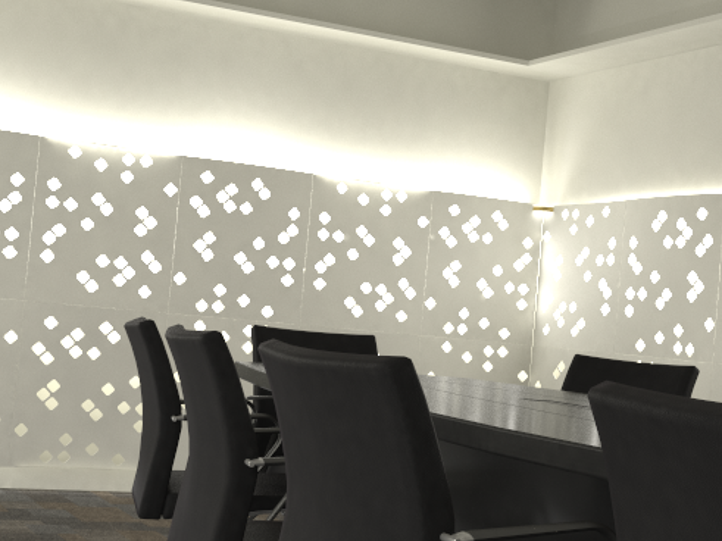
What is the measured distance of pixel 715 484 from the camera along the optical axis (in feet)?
3.86

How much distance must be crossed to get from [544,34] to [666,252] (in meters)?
1.48

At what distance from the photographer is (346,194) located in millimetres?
5693

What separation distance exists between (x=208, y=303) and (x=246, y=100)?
35.8 inches

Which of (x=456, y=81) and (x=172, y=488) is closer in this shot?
(x=172, y=488)

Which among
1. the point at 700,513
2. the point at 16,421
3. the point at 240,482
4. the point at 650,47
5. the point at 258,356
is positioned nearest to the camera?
the point at 700,513

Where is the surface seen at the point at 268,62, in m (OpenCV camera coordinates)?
(-0.40, -0.91, 5.66)

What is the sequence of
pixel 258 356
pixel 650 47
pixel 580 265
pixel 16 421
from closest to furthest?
pixel 258 356 → pixel 16 421 → pixel 650 47 → pixel 580 265

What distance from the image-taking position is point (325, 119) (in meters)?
5.79

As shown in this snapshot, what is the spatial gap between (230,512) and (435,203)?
3.80 metres

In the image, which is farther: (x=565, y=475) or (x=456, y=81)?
(x=456, y=81)

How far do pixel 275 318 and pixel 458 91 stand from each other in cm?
143

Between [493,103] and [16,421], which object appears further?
[493,103]

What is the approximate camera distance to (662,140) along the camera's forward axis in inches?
218

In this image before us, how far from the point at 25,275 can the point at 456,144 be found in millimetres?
2133

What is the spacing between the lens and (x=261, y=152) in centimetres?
564

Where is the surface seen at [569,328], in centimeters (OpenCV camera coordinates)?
(92, 26, 585)

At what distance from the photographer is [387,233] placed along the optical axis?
19.0 ft

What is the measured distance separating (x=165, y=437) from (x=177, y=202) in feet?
8.28

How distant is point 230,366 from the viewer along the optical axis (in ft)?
7.18

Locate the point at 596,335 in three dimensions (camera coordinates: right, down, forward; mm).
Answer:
(1008, 281, 5685)

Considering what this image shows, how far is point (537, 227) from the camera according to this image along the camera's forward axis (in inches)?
241

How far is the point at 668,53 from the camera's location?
5.52 meters
